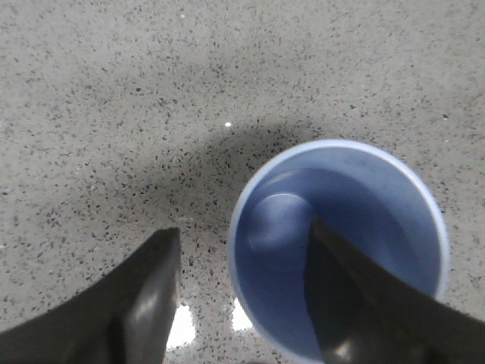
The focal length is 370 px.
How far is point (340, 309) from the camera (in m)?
0.091
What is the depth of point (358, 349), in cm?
8.2
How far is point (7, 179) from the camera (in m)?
0.227
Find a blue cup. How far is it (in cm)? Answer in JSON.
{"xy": [364, 192], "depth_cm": 17.3}
